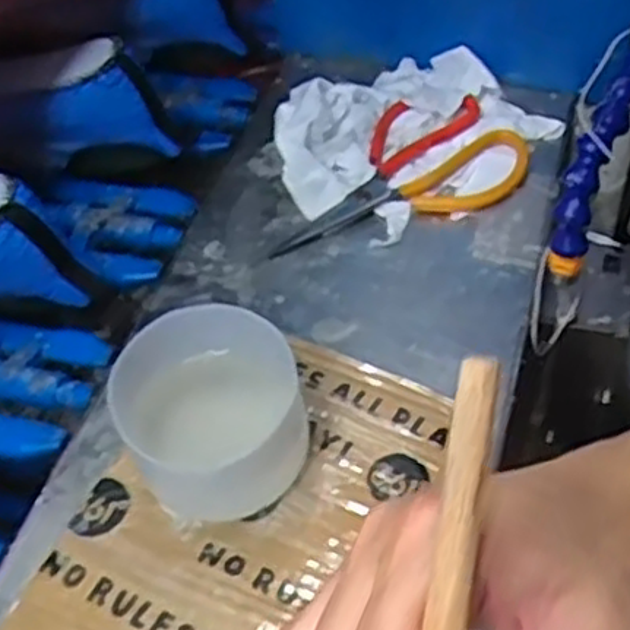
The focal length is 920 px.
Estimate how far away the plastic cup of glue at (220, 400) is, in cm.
46.9
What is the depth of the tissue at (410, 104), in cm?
66.2
